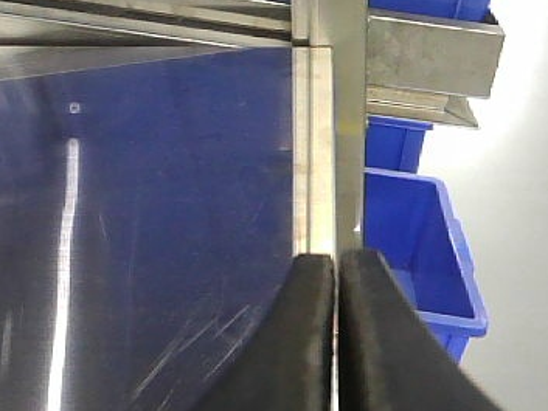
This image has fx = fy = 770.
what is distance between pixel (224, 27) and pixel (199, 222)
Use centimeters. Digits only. 31.8
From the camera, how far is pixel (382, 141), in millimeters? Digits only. 1416
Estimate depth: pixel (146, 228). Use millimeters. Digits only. 406
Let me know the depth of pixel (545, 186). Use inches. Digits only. 75.9
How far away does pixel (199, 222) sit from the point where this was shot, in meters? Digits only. 0.409
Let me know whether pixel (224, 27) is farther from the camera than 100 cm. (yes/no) No.
